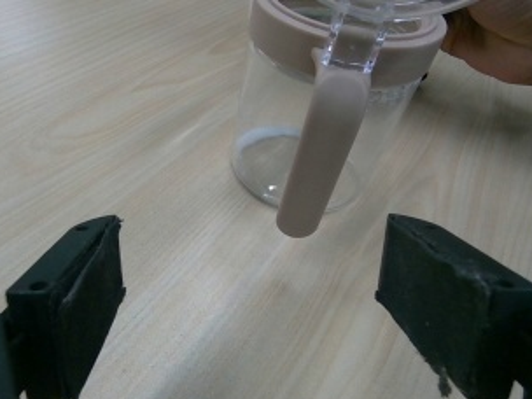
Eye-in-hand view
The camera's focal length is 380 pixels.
Teleop here, how wide is the beige handle seen at [336, 109] so I can set the jaws (cm)? approx. 1.7 cm
Need depth of the beige handle seen at [336, 109] from the camera. I need it in cm. approx. 12.3 cm
